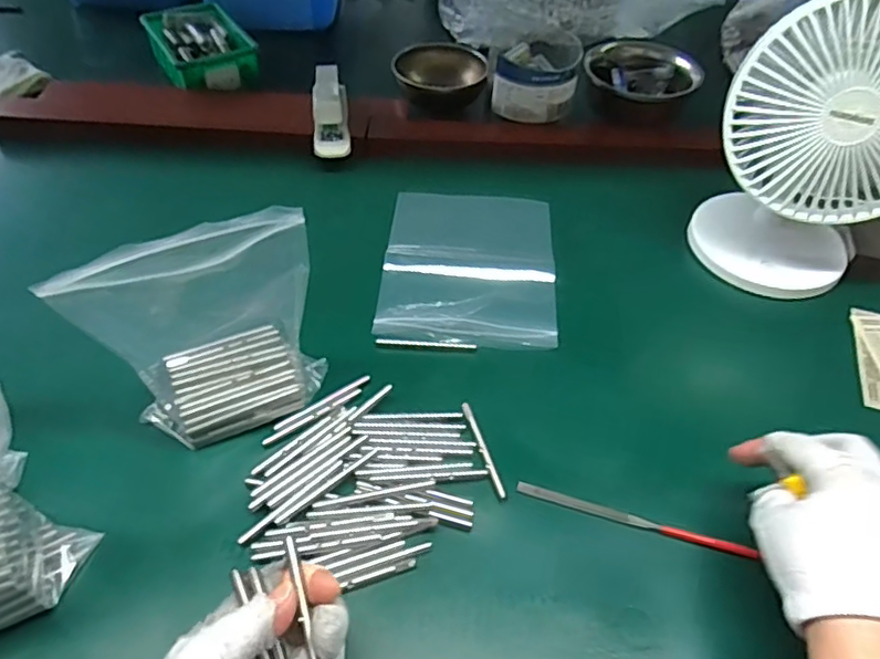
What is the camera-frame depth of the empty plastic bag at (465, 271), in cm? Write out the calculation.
Edge pixels: (382, 270), (556, 270)
Real size parallel to the image plane ≈ 15.6 cm
Apparent size = 556 - 382 = 174 px
Focal length ≈ 650 px
Distance from the camera = focal length · real size / apparent size = 650 · 15.6 / 174 = 58.3 cm
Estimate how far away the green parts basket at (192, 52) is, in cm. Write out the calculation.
Edge pixels: (151, 46), (258, 47)
Real size parallel to the image plane ≈ 12.7 cm
Apparent size = √((258 - 151)² + (47 - 46)²) = 107 px
Distance from the camera = focal length · real size / apparent size = 650 · 12.7 / 107 = 77.1 cm
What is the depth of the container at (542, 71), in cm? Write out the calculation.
Edge pixels: (537, 34), (537, 124)
Real size parallel to the image plane ≈ 9.8 cm
Apparent size = 124 - 34 = 90 px
Distance from the camera = focal length · real size / apparent size = 650 · 9.8 / 90 = 70.8 cm
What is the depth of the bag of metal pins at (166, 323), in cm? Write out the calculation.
Edge pixels: (30, 290), (304, 212)
Real size parallel to the image plane ≈ 18.2 cm
Apparent size = √((304 - 30)² + (290 - 212)²) = 285 px
Distance from the camera = focal length · real size / apparent size = 650 · 18.2 / 285 = 41.5 cm
